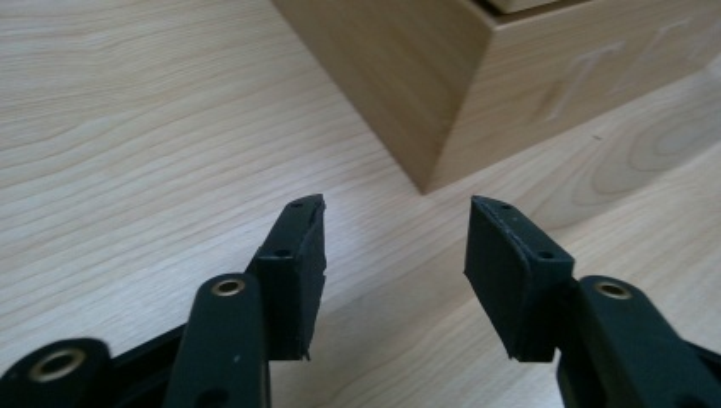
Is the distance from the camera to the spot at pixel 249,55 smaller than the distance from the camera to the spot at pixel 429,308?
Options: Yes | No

No

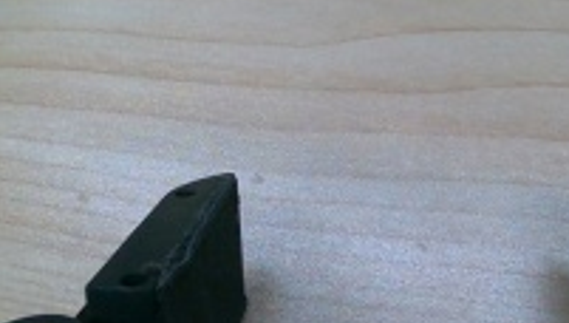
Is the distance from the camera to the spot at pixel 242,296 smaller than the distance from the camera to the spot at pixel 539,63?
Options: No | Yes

Yes

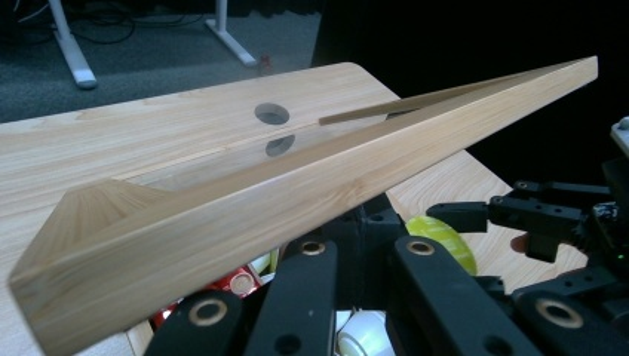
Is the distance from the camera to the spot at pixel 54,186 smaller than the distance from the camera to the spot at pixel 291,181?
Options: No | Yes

No

